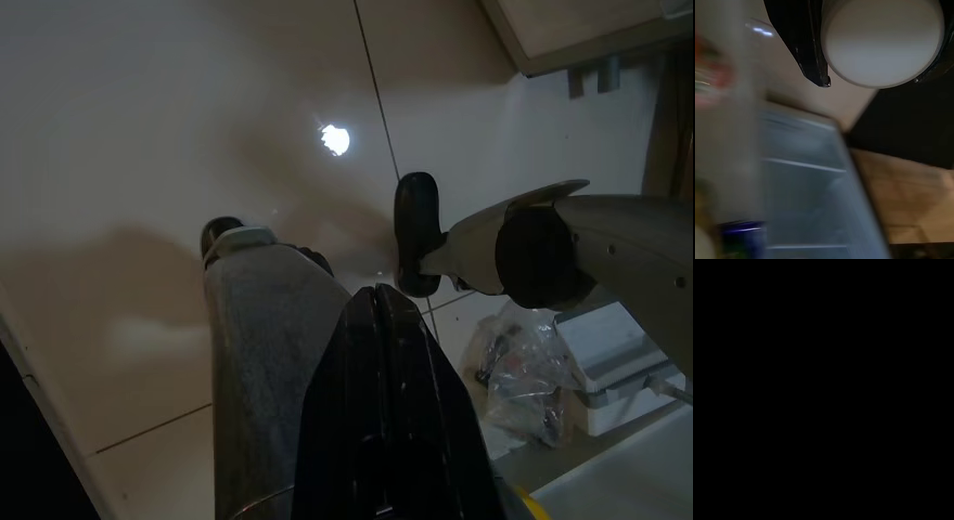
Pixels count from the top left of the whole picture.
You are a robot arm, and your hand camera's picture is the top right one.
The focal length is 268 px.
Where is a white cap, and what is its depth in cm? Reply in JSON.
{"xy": [883, 33], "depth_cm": 7.3}
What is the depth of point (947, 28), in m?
0.074
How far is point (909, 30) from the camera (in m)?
0.072
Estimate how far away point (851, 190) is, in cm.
90.1
